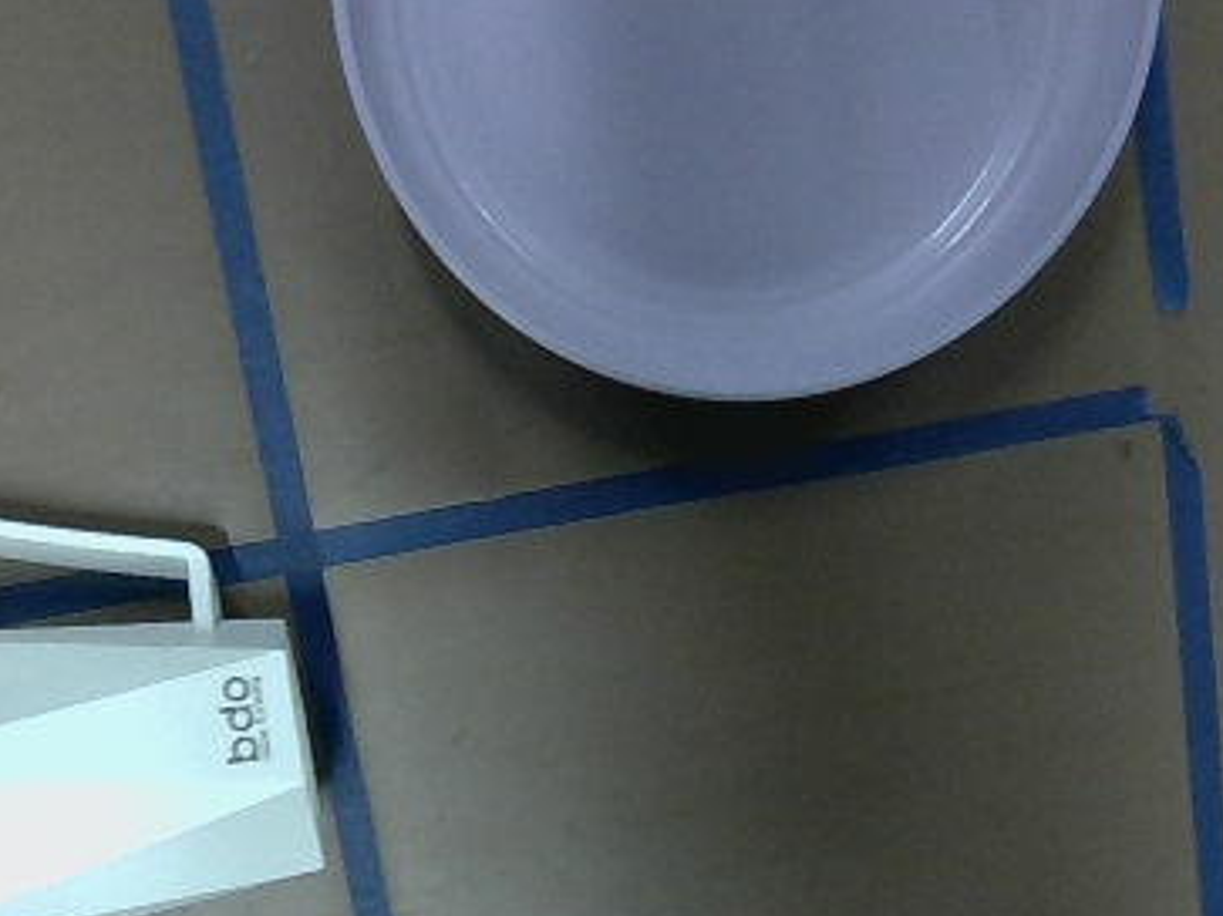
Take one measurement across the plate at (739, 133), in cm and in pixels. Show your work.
Actual size ~ 18.3 cm
Edge pixels: (368, 138), (1123, 138)
Apparent size = 1123 - 368 = 755 px
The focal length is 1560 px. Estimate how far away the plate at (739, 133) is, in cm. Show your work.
Depth = focal length * actual size / apparent size = 1560 * 18.3 / 755 = 37.8 cm
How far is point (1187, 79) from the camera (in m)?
0.403
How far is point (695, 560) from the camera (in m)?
0.419
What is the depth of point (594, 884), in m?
0.435
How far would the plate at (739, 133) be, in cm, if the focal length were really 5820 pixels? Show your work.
Depth = focal length * actual size / apparent size = 5820 * 18.3 / 755 = 141.1 cm
